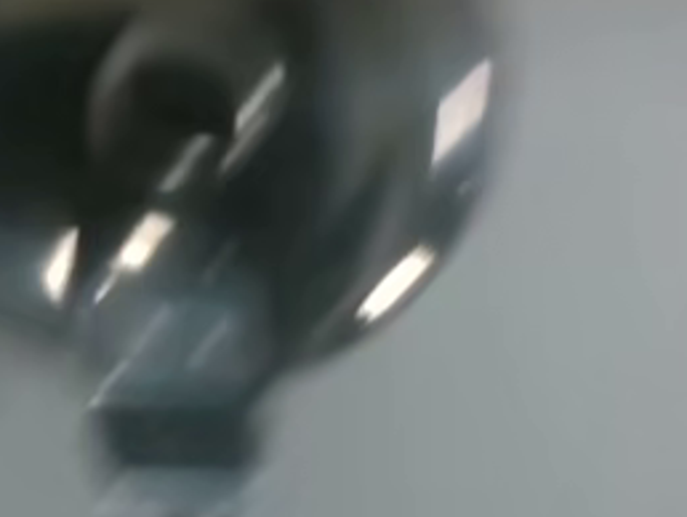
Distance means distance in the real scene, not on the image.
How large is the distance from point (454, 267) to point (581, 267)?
2.2cm

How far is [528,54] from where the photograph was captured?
11.06 inches

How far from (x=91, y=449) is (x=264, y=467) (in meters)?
0.030

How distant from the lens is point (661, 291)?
0.944 ft

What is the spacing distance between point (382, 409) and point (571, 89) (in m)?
0.063

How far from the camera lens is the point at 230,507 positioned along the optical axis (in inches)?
10.87

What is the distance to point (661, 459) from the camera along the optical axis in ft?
0.954

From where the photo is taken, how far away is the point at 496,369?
285 mm

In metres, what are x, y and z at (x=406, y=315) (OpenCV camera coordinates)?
(0.011, 0.010, 0.282)

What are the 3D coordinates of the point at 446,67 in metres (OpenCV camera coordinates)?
(0.017, -0.032, 0.280)

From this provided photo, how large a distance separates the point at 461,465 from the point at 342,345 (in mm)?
30

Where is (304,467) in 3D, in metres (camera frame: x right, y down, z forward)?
(-0.007, 0.036, 0.279)

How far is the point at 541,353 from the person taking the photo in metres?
0.286

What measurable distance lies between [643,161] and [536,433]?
0.050 metres

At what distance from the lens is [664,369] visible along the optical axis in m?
0.289

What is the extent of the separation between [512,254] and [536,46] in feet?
0.115

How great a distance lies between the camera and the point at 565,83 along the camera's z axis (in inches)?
11.11

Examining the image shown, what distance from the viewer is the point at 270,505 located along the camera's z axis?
0.278 metres
